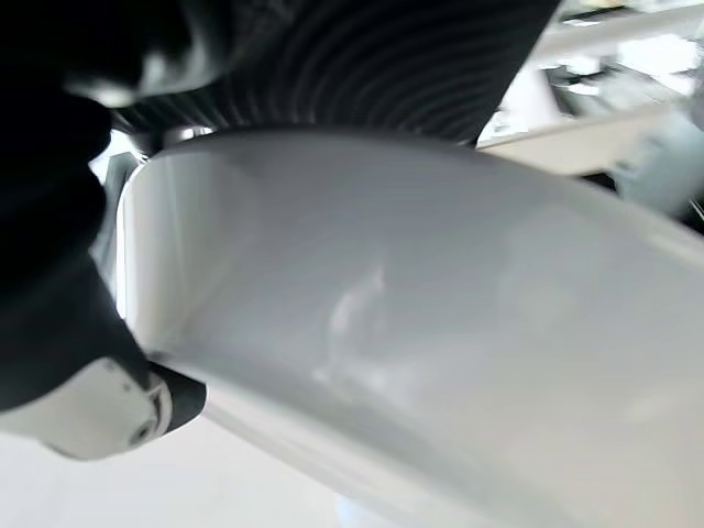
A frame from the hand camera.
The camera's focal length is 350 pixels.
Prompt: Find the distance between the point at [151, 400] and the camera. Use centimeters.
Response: approximately 9.4 centimeters

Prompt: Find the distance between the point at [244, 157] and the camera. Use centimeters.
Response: approximately 8.6 centimeters

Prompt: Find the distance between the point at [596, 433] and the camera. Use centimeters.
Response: approximately 8.3 centimeters

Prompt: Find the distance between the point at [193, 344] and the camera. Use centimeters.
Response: approximately 10.4 centimeters

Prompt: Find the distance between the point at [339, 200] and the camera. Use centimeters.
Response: approximately 8.6 centimeters

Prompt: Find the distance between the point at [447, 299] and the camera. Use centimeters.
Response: approximately 8.3 centimeters

